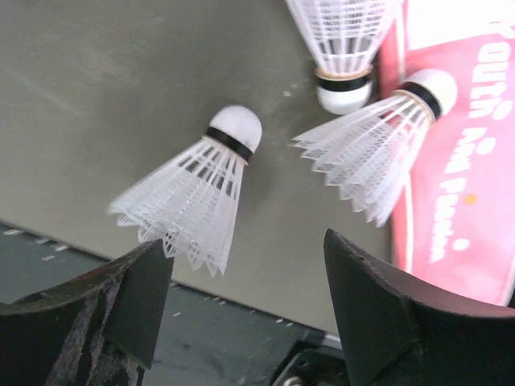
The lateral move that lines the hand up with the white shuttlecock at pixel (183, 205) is 3cm left.
